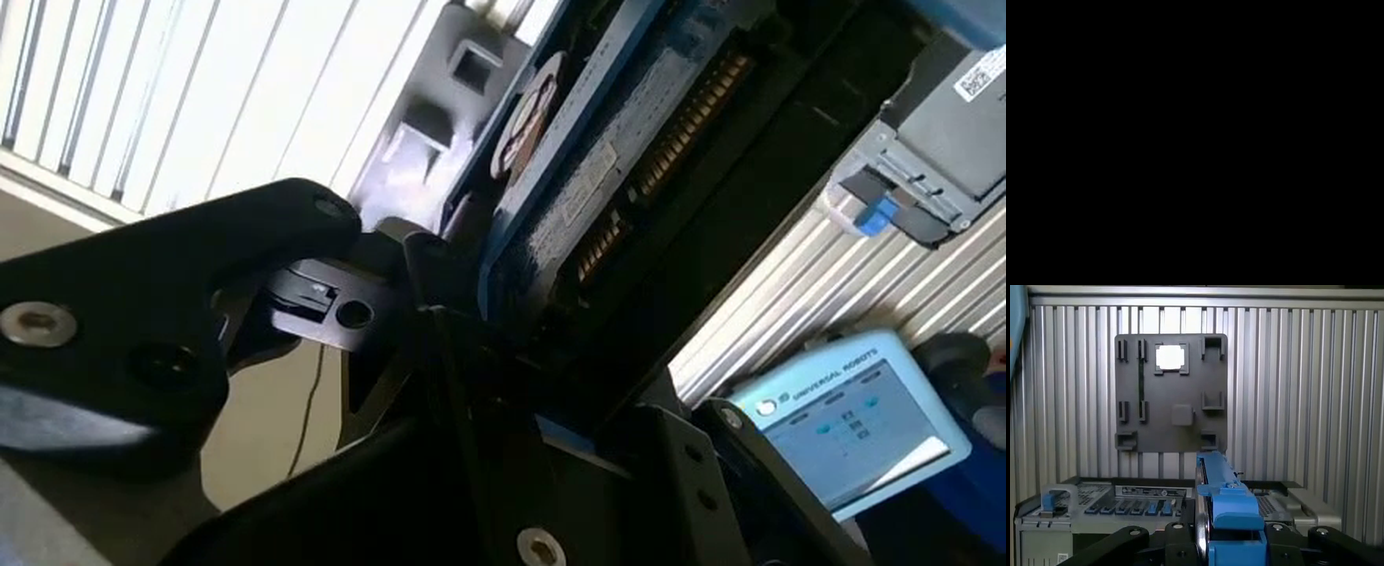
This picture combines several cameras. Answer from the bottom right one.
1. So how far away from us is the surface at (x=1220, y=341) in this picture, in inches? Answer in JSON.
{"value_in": 18.1}
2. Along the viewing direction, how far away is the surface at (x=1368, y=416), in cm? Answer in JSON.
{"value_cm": 48.1}
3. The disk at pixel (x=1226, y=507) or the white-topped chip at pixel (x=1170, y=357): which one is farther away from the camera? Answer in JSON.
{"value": "white-topped chip"}
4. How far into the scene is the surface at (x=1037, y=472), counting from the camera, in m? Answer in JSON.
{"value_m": 0.478}
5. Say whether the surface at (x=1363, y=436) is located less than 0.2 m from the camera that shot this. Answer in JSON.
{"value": false}
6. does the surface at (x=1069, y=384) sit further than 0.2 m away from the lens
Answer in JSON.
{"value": true}
